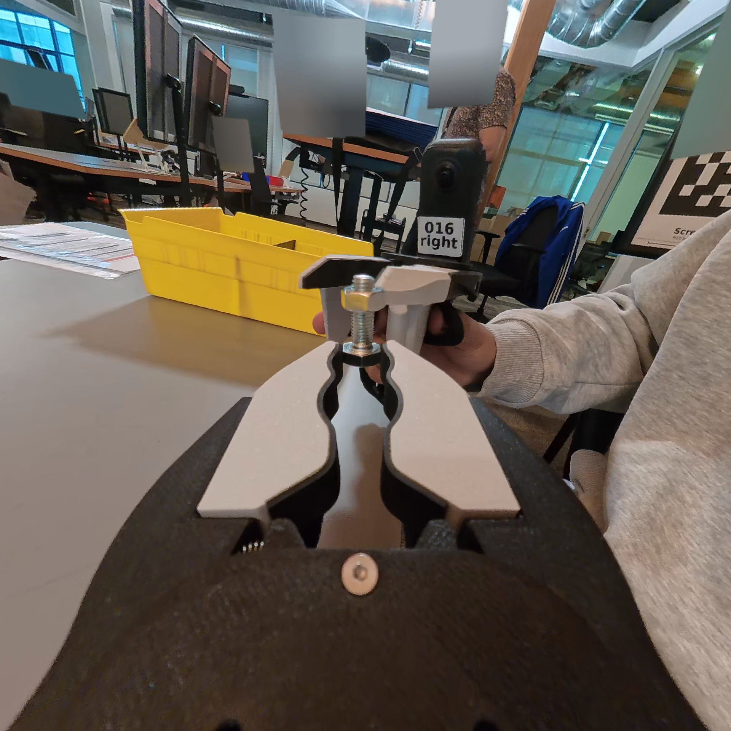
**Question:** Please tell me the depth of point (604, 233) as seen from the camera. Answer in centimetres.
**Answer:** About 429.3 centimetres.

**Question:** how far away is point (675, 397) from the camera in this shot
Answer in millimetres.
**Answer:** About 248 millimetres.

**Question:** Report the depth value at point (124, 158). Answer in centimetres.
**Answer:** About 302.9 centimetres.

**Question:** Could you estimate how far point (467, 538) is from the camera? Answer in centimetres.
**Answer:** About 6.2 centimetres.

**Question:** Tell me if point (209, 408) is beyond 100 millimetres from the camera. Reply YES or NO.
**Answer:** YES.

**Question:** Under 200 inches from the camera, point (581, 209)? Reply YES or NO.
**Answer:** YES.

